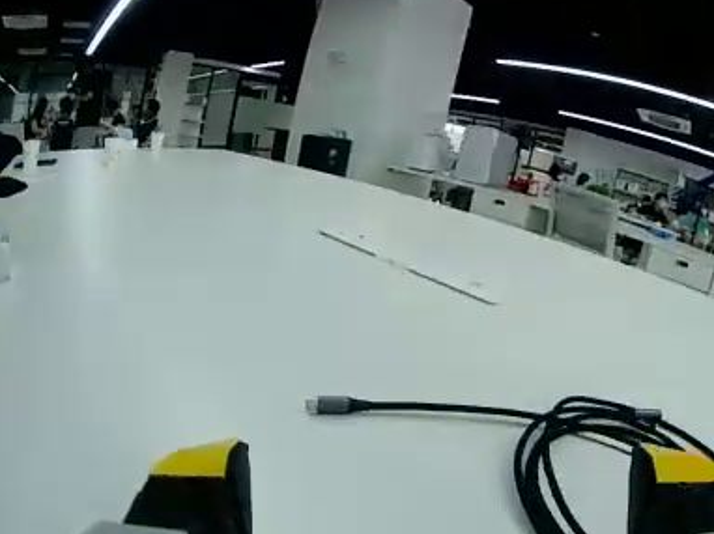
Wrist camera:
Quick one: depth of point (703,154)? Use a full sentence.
The depth of point (703,154) is 373.2 cm.
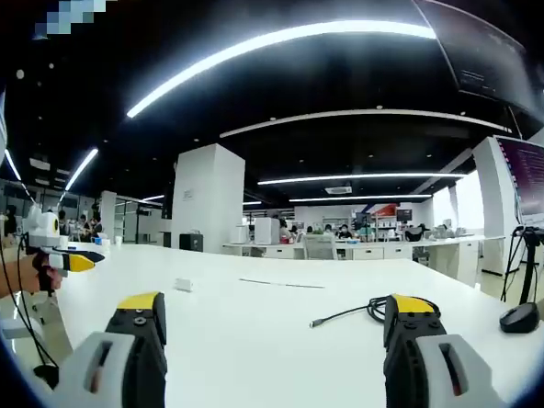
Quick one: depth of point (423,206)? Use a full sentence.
The depth of point (423,206) is 513.4 cm.
